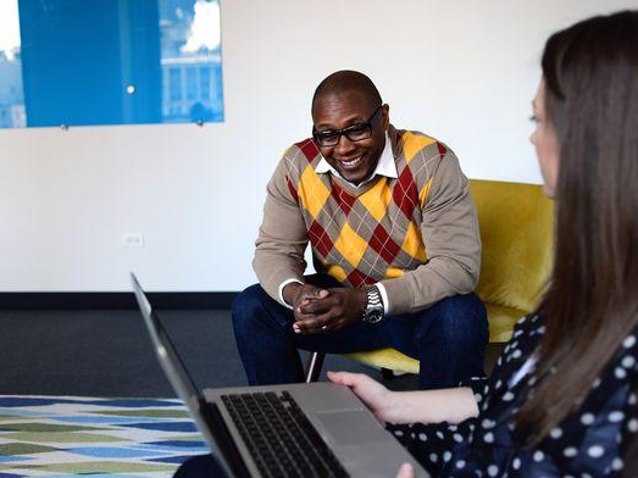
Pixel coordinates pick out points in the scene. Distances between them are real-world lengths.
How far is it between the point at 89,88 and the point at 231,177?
0.84 m

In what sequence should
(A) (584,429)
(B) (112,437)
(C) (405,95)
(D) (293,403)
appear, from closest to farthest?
(A) (584,429)
(D) (293,403)
(B) (112,437)
(C) (405,95)

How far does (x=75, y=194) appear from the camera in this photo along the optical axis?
12.8ft

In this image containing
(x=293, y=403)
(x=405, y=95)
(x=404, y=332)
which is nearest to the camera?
(x=293, y=403)

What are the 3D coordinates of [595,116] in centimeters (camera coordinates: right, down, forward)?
(28, -12, 74)

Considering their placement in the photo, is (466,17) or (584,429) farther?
(466,17)

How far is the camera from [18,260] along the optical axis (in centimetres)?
400

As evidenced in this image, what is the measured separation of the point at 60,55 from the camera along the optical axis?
3.75 metres

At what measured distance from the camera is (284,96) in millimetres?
3682

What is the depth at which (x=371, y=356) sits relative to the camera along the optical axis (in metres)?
2.00

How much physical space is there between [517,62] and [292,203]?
1.91m

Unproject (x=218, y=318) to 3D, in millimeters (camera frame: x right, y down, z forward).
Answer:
(-508, 406, 3779)

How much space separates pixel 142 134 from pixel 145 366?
129cm

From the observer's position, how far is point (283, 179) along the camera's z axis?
2.09 metres

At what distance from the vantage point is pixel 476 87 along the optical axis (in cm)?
357

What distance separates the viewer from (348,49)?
3602 mm

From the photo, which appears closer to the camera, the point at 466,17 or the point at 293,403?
the point at 293,403

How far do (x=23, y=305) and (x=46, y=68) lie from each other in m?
1.27

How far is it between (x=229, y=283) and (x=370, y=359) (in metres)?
2.00

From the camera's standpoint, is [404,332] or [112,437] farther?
[112,437]

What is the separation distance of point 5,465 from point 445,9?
269 centimetres

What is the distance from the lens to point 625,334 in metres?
0.73

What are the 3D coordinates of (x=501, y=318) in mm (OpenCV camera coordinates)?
(513, 224, 2075)
